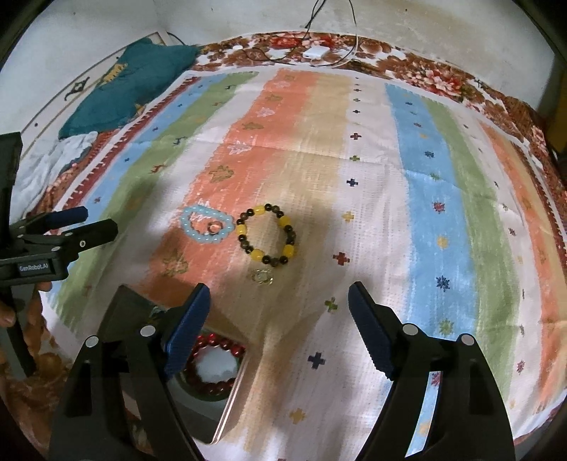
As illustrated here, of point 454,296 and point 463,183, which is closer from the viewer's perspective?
point 454,296

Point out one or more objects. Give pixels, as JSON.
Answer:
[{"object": "yellow-and-dark bead bracelet", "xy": [267, 238]}, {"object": "pale blue bead bracelet", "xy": [206, 226]}, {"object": "metal tin", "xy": [227, 404]}, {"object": "small gold ring", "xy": [261, 277]}, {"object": "red bead bracelet", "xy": [213, 365]}]

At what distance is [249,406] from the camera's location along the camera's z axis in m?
0.157

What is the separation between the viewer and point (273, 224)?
26.5 centimetres

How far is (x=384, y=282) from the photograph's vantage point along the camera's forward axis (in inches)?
8.38

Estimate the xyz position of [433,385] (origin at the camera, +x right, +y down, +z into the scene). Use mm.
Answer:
(156, 159, 142)

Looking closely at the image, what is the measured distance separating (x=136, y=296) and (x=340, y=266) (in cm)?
20.7

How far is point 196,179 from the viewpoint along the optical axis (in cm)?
31.5

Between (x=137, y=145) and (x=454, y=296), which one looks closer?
(x=454, y=296)

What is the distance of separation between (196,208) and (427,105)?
24.59 inches

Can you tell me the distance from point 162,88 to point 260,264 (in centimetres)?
74.2

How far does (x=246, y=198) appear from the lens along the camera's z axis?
0.943 ft

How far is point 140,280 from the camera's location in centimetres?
23.2

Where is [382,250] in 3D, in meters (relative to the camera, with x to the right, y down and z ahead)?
(0.116, 0.021, 0.234)

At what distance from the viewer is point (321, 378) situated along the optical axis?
0.536ft

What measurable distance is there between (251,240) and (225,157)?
16.4cm

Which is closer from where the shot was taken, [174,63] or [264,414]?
[264,414]

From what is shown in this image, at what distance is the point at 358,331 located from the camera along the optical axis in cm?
18.8
